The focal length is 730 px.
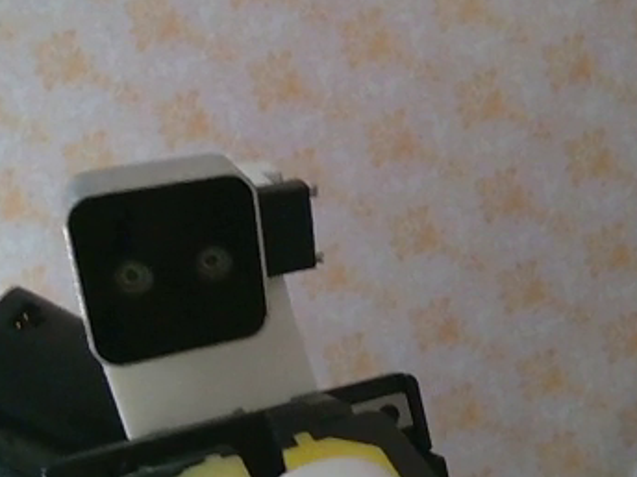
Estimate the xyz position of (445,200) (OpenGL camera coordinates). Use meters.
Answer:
(0.125, 0.037, -0.710)

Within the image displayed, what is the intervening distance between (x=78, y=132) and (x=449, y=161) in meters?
0.353

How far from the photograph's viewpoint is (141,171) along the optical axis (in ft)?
0.543

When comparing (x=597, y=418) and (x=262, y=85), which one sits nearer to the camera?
(x=262, y=85)

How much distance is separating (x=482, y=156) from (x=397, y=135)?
0.283ft

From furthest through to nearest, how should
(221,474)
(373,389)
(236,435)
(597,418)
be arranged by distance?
(597,418)
(373,389)
(236,435)
(221,474)

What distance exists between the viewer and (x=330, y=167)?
0.702 meters

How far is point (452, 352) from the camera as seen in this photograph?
726 mm

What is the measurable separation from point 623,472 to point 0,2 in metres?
0.771

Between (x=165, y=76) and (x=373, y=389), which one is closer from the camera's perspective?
(x=373, y=389)

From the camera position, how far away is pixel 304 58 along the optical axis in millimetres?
691

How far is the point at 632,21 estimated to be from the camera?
700 millimetres

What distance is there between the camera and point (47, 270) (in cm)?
70.1

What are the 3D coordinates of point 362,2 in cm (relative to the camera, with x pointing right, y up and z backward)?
(4.1, 22.1, -68.8)

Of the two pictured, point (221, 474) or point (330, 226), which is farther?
point (330, 226)

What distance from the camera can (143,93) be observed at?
688 mm

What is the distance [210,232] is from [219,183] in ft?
0.037

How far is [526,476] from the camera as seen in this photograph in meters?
0.742

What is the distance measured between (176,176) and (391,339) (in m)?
0.582

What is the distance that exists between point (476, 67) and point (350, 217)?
0.188 metres

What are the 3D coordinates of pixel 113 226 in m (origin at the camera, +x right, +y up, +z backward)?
(-0.044, 0.002, -0.158)

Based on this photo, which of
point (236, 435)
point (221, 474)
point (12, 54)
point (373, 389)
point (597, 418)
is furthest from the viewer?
point (597, 418)

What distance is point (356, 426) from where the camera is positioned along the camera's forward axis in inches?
6.34
